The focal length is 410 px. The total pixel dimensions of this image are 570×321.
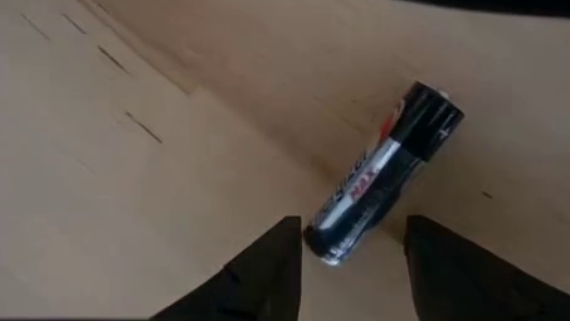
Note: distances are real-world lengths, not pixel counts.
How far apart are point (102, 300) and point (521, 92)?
5.57 inches

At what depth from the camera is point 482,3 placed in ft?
0.31

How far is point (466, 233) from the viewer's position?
0.10m

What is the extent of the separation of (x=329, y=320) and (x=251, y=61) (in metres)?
0.08

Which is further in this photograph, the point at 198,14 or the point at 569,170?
the point at 198,14

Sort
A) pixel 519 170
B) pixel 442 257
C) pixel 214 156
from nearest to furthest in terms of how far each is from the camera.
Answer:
pixel 442 257 < pixel 519 170 < pixel 214 156

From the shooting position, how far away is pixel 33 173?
0.14 m

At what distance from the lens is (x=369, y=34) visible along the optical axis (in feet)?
0.34

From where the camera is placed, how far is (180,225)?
0.416ft

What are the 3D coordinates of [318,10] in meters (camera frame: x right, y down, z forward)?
(0.009, -0.039, 0.106)

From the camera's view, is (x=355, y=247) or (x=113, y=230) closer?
(x=355, y=247)

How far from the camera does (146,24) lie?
4.71 inches

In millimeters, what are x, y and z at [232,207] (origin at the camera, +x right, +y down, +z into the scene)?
(-15, 14, 121)

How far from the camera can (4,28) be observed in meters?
0.13

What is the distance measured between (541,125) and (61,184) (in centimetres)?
14.2

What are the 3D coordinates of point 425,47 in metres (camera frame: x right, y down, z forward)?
(0.035, -0.028, 0.100)

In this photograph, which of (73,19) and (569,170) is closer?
(569,170)

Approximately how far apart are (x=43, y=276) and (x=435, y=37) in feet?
0.48

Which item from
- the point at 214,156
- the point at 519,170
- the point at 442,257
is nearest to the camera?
the point at 442,257

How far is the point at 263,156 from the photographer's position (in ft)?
0.38

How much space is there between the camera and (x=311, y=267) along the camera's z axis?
0.12m

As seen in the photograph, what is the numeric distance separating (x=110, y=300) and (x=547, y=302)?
129mm

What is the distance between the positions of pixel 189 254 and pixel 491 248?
87 millimetres
